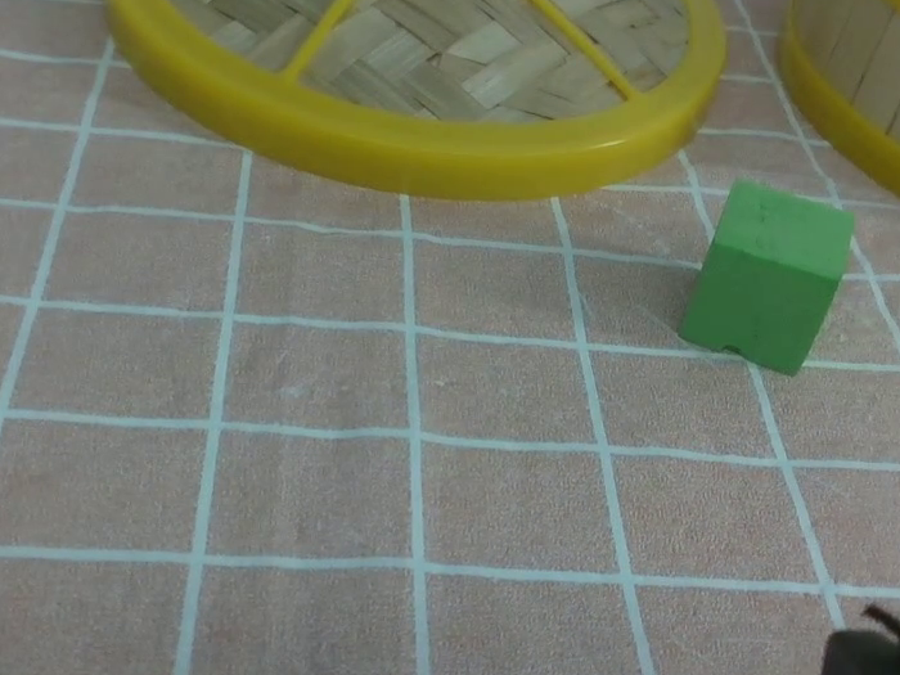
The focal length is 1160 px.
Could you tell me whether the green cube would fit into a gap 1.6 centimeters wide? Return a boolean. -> False
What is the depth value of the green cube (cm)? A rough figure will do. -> 31
